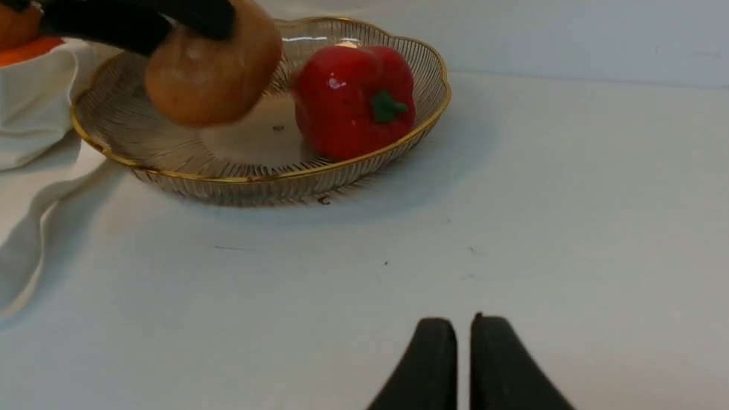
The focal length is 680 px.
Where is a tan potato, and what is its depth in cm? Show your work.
Location: (208, 75)
Edges: (166, 115), (267, 14)
Size in the image = √((267 - 166)² + (115 - 14)²) = 143 px
Real size ≈ 7.7 cm
Depth = focal length · real size / size in the image = 680 · 7.7 / 143 = 36.6 cm
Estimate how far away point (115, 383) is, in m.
0.296
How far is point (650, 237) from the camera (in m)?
0.385
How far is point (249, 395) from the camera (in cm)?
29.1
